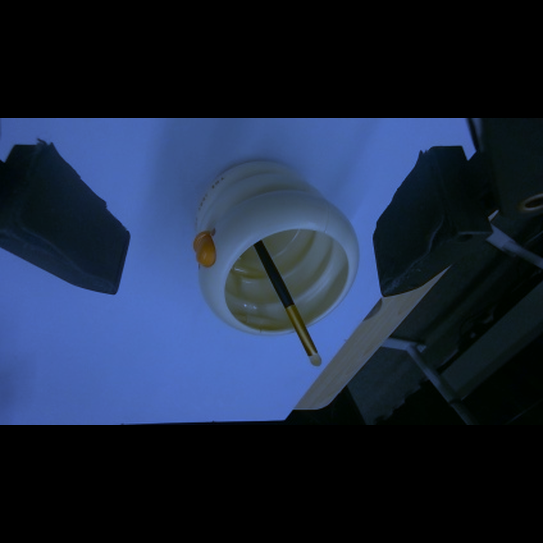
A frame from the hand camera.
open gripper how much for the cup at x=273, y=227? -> 9.0 cm
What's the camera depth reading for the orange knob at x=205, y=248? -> 15.0 cm
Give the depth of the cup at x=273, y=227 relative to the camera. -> 14.5 cm
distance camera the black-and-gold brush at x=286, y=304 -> 19.0 cm
